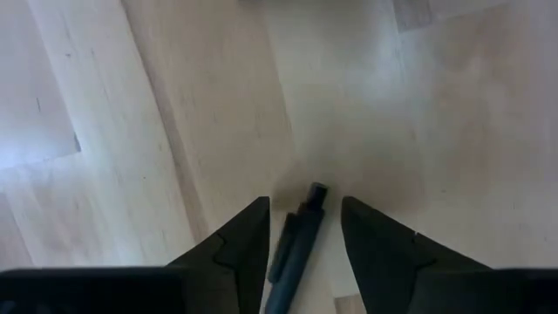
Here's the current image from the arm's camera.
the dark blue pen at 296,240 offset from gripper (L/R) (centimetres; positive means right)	-0.5
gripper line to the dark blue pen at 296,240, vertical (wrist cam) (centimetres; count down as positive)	0.6
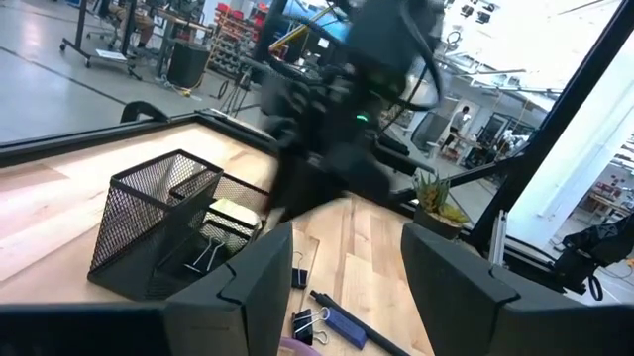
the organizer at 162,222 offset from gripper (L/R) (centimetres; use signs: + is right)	-14.0
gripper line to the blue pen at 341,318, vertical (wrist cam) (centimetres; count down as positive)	19.0
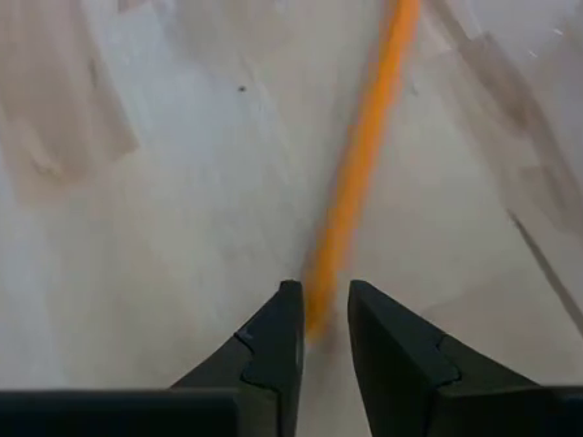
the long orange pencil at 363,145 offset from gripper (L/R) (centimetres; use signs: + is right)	1.0
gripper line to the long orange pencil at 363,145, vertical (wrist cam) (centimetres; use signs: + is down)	-3.7
